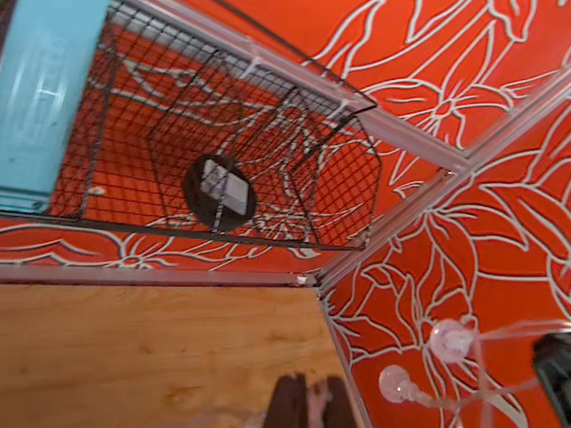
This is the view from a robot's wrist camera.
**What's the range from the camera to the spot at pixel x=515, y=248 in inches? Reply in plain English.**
The spot at pixel x=515, y=248 sits about 31 inches away.

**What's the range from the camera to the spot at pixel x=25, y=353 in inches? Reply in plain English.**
The spot at pixel x=25, y=353 sits about 22 inches away.

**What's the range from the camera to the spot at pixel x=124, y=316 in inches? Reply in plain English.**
The spot at pixel x=124, y=316 sits about 27 inches away.

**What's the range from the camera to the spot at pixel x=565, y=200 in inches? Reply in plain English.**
The spot at pixel x=565, y=200 sits about 29 inches away.

